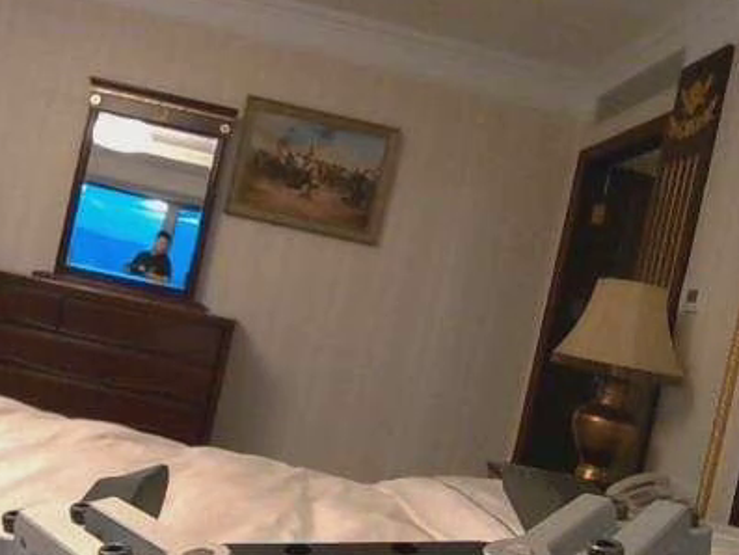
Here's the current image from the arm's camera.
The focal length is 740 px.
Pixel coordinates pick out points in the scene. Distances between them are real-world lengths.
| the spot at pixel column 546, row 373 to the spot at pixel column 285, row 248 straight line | 146.1 cm |
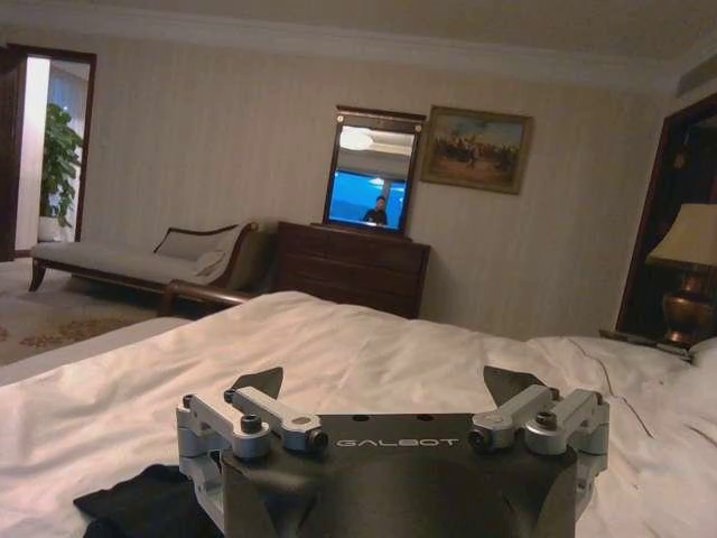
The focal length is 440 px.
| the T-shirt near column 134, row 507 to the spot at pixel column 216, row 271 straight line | 290.9 cm |
